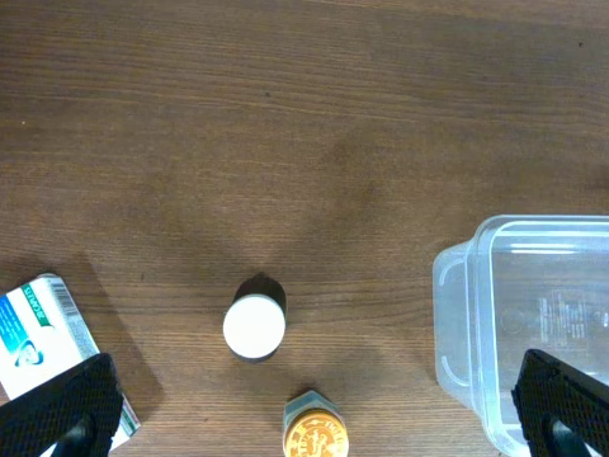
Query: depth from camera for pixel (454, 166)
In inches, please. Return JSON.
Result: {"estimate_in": 13.5}
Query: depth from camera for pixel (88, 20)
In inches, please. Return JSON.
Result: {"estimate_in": 13.5}
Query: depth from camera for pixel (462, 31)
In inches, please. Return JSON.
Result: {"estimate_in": 14.4}
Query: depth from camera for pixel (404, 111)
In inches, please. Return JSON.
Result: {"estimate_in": 13.7}
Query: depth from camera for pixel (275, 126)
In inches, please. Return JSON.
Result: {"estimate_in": 13.3}
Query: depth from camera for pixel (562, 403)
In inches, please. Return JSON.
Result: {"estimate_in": 3.0}
